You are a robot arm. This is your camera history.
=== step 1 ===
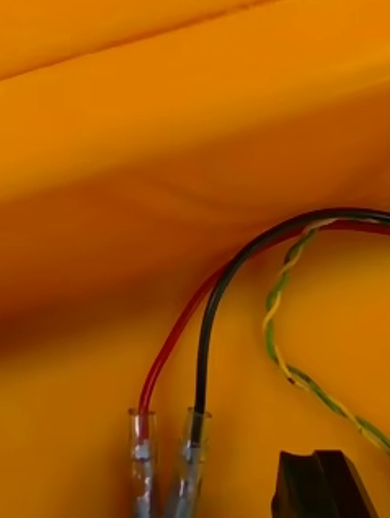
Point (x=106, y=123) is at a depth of 2.9in.
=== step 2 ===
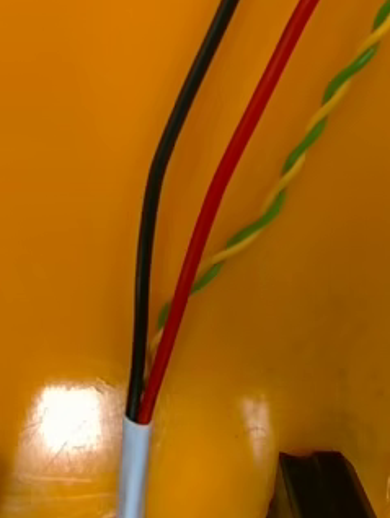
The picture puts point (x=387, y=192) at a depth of 3.4in.
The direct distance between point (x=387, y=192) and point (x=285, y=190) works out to 0.5in.
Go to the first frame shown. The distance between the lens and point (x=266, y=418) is 5.2in.
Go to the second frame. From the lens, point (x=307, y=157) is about 3.3in away.
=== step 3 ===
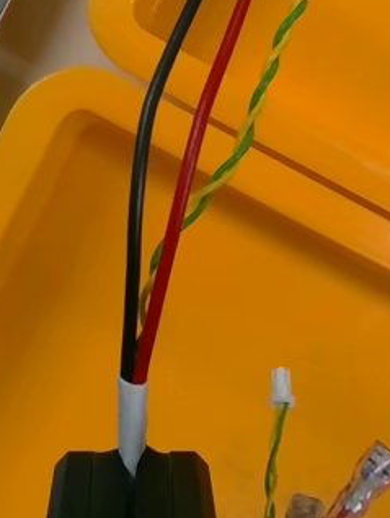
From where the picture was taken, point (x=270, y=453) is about 12.2in away.
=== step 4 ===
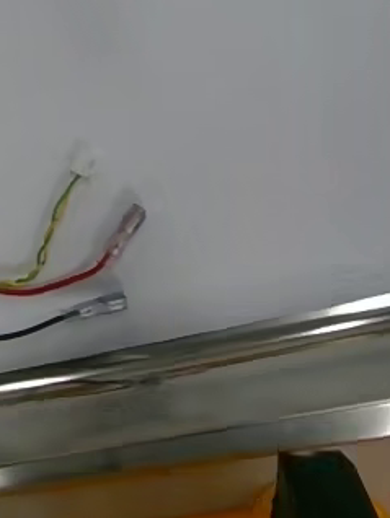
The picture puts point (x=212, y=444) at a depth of 7.8in.
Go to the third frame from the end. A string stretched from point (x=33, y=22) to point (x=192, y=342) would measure 2.0in.
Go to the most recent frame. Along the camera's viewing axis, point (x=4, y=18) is 7.1in out.
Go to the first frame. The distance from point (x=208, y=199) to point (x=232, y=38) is 1.1in.
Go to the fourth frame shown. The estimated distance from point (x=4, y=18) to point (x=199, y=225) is 3.4in.
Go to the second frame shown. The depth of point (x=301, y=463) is 4.2in.
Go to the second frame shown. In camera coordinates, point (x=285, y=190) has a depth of 3.4in.
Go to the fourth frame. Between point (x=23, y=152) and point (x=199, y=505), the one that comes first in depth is point (x=23, y=152).
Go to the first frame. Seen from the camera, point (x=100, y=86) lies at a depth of 2.9in.
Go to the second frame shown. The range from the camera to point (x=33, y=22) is 2.9in.
